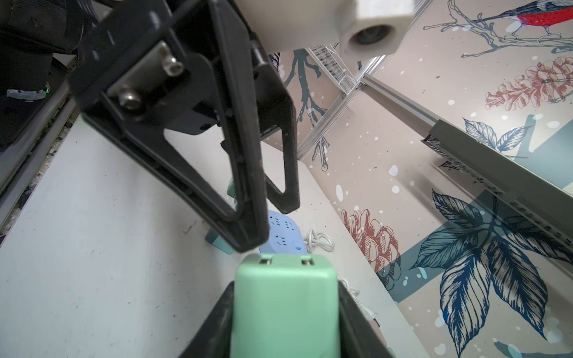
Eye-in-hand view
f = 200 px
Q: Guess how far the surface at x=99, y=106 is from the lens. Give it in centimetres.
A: 7.2 cm
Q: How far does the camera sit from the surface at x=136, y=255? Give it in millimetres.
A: 220 mm
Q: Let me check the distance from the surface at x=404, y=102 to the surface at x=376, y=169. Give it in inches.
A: 8.7 in
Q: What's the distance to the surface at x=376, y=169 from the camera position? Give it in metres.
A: 0.723 m
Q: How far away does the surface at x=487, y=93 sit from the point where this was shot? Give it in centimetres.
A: 56.3 cm
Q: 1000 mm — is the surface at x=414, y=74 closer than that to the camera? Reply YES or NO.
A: YES
